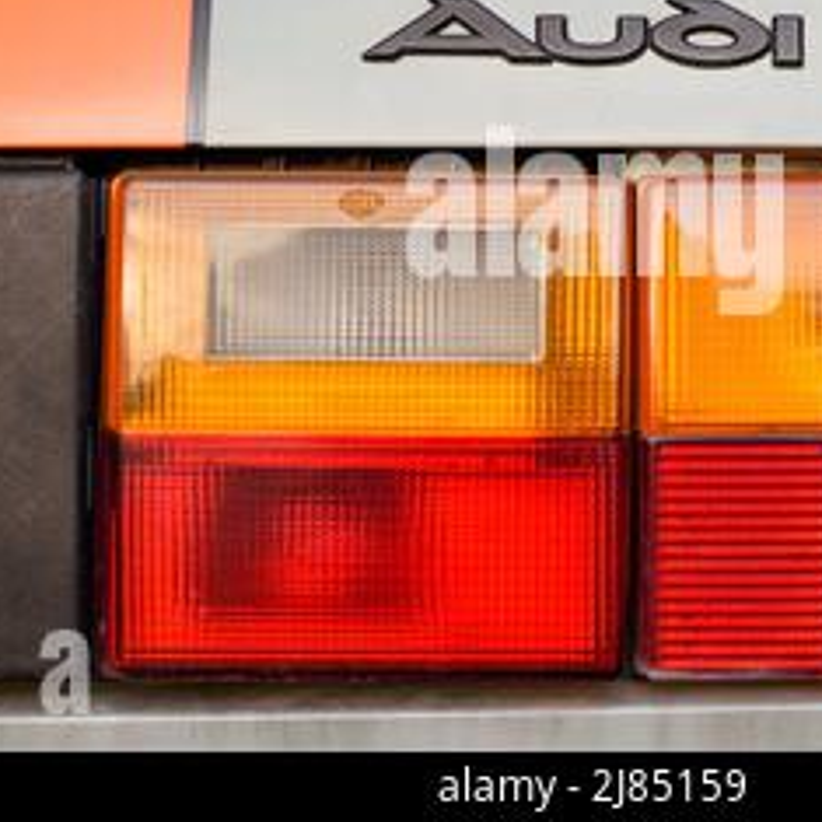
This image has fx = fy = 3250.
Query: real length of the red tail light lens located at 365,557?
Result: 0.21 m.
